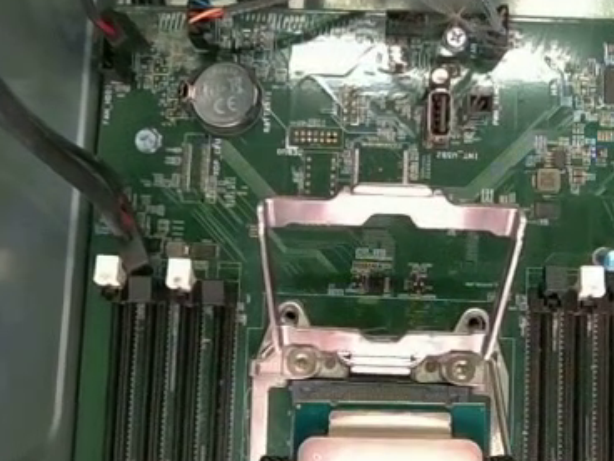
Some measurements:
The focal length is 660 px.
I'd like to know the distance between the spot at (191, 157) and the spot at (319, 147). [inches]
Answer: 1.6 inches.
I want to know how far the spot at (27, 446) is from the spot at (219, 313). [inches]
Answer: 2.4 inches.
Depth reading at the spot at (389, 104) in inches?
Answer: 8.0 inches.
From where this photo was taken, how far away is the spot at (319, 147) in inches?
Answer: 8.0 inches.
